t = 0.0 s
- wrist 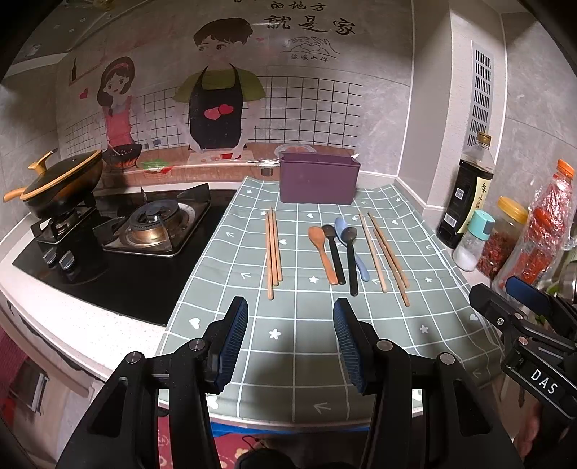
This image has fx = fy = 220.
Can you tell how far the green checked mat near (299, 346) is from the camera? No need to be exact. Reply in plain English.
Roughly 23 cm.

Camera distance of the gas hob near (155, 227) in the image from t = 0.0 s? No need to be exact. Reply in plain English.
I'd say 37 cm.

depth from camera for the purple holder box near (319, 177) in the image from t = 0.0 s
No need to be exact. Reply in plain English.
49 cm, roughly.

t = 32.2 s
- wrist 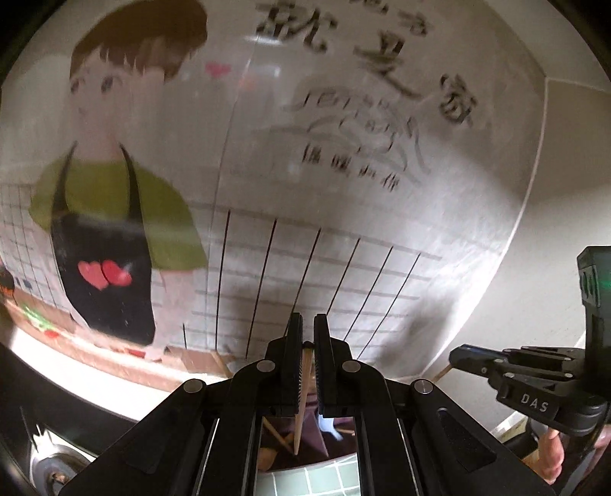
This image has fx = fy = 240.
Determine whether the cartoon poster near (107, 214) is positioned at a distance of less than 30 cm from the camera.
Yes

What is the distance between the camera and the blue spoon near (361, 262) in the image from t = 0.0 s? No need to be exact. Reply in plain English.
35 cm from the camera.

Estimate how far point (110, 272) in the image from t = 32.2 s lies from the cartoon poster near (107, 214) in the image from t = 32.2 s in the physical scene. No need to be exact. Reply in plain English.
About 7 cm apart.

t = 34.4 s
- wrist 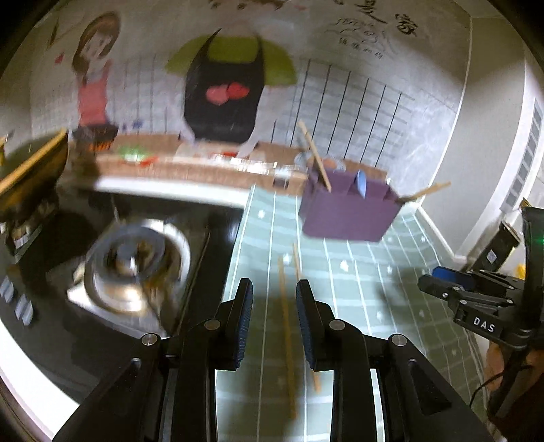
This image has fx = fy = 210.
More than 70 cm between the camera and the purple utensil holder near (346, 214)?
No

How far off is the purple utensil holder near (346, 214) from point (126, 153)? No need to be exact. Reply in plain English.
My estimate is 54 cm.

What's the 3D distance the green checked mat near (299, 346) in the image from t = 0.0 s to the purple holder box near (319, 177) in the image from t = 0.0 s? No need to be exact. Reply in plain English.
About 38 cm, straight-line.

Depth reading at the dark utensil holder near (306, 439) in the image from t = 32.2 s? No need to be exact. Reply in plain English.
About 23 cm from the camera.

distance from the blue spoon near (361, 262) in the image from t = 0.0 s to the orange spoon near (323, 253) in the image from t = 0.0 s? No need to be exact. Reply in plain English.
About 7 cm.

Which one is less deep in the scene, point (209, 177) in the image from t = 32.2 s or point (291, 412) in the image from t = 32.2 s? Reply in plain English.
Going with point (291, 412) in the image from t = 32.2 s.

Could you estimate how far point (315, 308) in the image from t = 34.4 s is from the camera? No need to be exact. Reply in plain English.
9 cm.

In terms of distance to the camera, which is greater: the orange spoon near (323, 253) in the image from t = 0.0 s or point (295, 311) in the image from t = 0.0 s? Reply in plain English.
The orange spoon near (323, 253) in the image from t = 0.0 s is more distant.

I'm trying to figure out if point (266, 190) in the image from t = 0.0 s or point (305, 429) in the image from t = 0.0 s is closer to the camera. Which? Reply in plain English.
Point (305, 429) in the image from t = 0.0 s sits closer.

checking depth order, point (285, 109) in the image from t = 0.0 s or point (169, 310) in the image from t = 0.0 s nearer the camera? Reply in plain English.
That would be point (169, 310) in the image from t = 0.0 s.

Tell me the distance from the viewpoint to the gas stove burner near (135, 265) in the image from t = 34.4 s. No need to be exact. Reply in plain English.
Approximately 23 cm.

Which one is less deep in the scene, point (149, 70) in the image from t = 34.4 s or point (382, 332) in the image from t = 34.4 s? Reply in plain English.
Point (382, 332) in the image from t = 34.4 s is nearer.

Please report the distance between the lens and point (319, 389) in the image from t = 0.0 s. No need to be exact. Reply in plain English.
About 18 cm.

